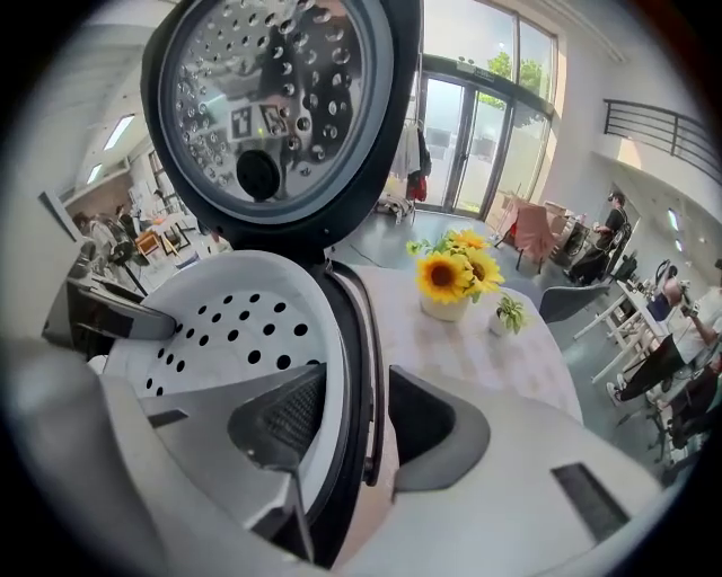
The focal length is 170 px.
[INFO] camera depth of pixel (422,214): 280cm
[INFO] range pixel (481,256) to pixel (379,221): 244cm
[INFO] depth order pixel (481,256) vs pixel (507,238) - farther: pixel (507,238)
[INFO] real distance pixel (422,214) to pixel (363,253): 166cm
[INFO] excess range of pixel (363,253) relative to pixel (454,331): 157cm
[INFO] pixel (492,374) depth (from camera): 25cm
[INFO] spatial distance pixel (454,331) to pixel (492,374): 11cm
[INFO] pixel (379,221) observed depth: 251cm
